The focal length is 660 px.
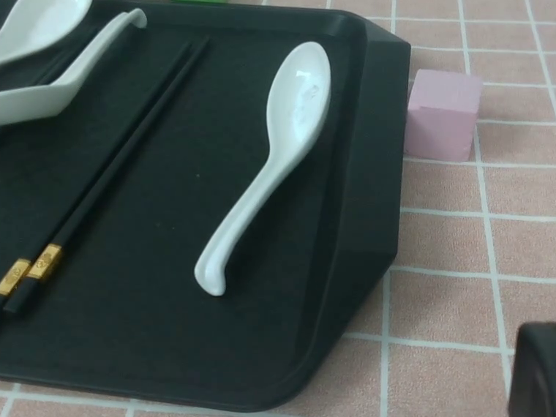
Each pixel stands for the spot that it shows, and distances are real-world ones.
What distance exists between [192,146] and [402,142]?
12.2 cm

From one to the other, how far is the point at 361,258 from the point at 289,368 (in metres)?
0.06

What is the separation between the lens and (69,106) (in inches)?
16.38

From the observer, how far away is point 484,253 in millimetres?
323

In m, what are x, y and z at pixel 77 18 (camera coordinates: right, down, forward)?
(-0.137, -0.129, 0.454)

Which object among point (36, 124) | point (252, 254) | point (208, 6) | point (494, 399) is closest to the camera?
point (494, 399)

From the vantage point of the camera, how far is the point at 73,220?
33.9 cm

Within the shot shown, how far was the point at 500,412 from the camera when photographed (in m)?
0.26

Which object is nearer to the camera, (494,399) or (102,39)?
(494,399)

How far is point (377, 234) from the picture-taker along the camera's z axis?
29.6 centimetres

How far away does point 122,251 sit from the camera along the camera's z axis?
32.7 cm

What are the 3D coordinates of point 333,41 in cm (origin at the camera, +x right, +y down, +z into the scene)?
(3.9, -11.7, 46.5)

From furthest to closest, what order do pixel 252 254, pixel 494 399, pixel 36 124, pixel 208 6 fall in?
1. pixel 208 6
2. pixel 36 124
3. pixel 252 254
4. pixel 494 399

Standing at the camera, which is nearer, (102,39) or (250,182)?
(250,182)

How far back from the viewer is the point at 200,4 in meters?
0.48

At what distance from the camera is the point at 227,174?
1.206 ft

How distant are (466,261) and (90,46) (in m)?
0.28

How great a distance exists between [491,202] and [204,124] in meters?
0.17

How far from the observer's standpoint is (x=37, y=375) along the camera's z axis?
0.885 ft

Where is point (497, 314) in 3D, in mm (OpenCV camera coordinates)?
(98, 47, 297)

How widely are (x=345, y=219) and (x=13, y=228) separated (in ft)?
0.56

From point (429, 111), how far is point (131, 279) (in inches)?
7.12

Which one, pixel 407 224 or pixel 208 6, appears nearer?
pixel 407 224
